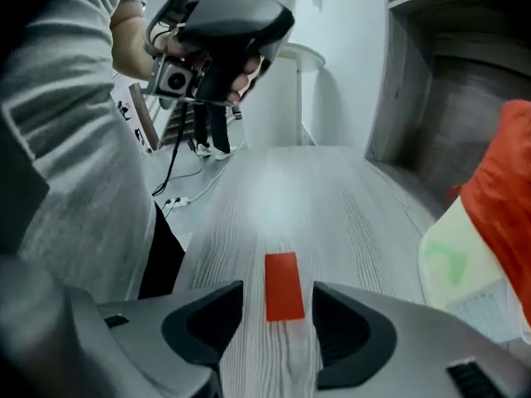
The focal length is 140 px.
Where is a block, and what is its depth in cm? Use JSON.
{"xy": [283, 281], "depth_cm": 11.6}
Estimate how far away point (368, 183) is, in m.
0.231
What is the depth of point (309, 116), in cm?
129.9
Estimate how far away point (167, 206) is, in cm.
89.3
